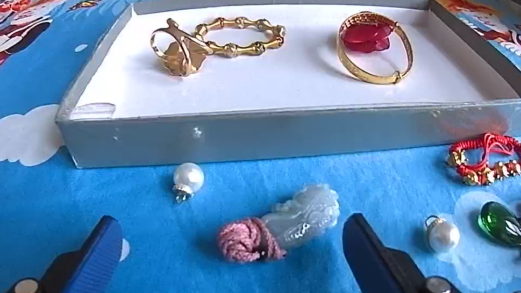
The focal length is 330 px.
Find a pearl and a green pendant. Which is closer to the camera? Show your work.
Pearl: at (187, 174), depth ≈ 14.4 cm
Green pendant: at (498, 222), depth ≈ 11.2 cm
Depths: 11.2 < 14.4
Closer: green pendant
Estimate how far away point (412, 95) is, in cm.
19.5
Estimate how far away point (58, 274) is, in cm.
7.5
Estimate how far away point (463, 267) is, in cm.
10.8
